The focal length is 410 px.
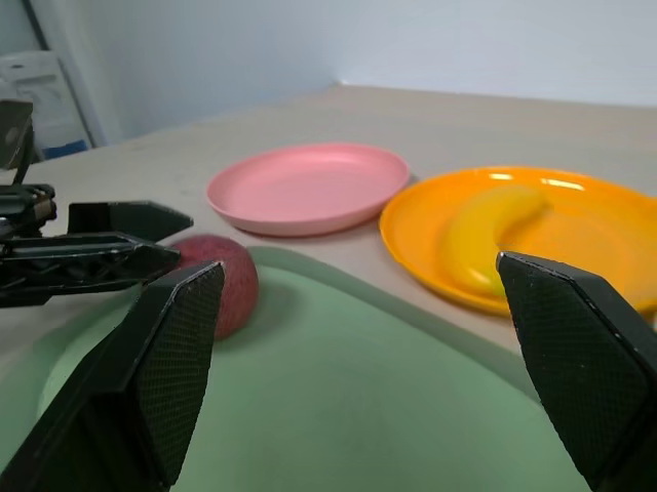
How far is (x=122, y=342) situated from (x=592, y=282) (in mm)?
83

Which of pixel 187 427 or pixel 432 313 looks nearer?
pixel 187 427

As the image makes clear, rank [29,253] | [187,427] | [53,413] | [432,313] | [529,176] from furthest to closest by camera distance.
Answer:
[529,176] → [432,313] → [29,253] → [187,427] → [53,413]

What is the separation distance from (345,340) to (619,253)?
0.612 ft

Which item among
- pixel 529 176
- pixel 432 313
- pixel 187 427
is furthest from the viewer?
pixel 529 176

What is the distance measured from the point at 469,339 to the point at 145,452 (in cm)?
18.4

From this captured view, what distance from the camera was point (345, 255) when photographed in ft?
0.976

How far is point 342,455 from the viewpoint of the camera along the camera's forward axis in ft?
0.527

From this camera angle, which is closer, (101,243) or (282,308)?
(101,243)

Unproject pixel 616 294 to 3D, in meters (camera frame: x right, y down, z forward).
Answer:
(0.053, 0.009, 0.072)

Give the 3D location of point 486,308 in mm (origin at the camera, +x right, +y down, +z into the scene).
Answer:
(91, 35, 225)

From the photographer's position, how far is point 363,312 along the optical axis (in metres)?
0.238

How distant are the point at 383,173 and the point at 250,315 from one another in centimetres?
22.2

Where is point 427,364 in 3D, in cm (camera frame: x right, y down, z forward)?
(5.2, 5.9, 20.0)

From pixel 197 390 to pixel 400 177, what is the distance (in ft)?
1.053

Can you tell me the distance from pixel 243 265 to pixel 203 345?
13.7cm

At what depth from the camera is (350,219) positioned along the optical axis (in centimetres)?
32.0

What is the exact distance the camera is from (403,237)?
0.963 ft

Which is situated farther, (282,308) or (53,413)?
(282,308)

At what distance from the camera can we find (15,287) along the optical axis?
0.614 feet

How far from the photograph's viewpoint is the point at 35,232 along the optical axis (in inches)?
8.42

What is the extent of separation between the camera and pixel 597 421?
6.6cm

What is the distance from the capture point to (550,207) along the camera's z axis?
1.026 feet
